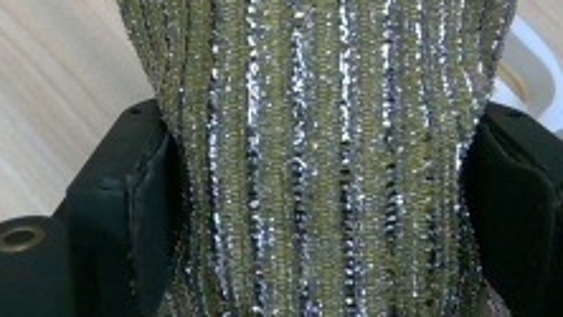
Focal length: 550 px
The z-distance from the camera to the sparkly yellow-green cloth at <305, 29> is 3 inches.
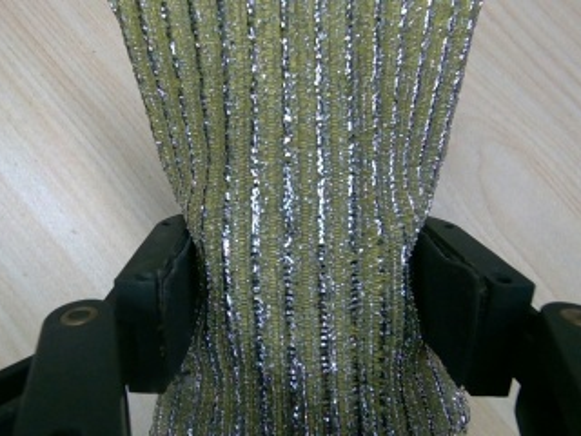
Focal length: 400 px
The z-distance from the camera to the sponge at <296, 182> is 3 inches.
